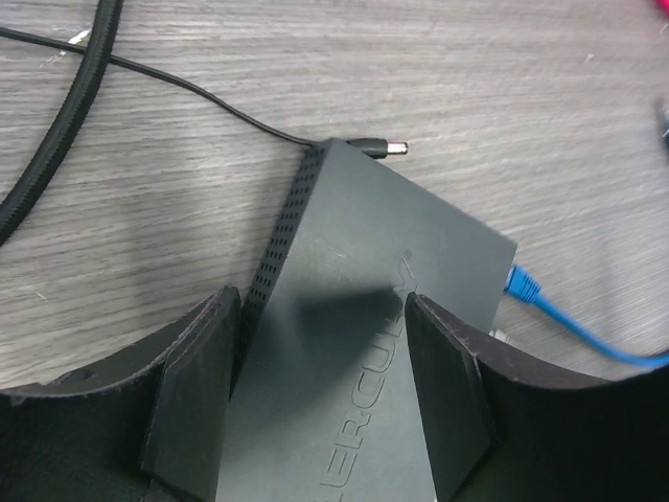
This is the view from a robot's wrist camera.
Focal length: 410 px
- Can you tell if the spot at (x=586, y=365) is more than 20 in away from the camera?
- No.
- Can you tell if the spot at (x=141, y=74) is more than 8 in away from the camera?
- No.
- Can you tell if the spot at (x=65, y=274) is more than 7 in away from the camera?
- No.
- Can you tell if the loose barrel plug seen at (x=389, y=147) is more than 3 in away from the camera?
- Yes.
